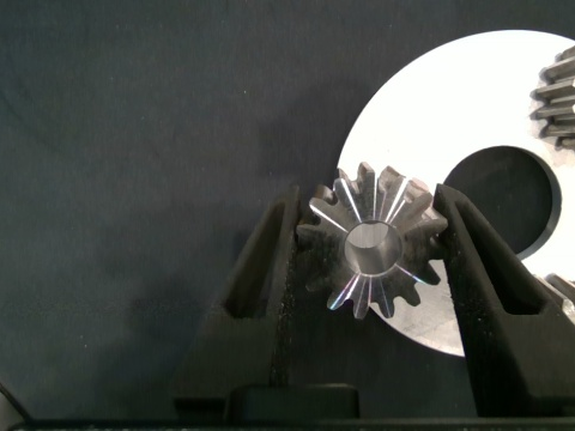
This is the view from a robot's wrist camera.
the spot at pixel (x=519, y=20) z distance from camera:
14.3 centimeters.
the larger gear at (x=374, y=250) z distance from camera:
10.3 centimeters.
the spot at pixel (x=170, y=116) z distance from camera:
17.7 centimeters.
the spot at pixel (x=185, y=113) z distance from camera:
17.5 centimeters.
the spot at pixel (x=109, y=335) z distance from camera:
20.5 centimeters.
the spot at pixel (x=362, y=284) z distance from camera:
10.4 centimeters.
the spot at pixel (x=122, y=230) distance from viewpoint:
19.2 centimeters.
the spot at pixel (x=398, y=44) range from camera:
15.3 centimeters.
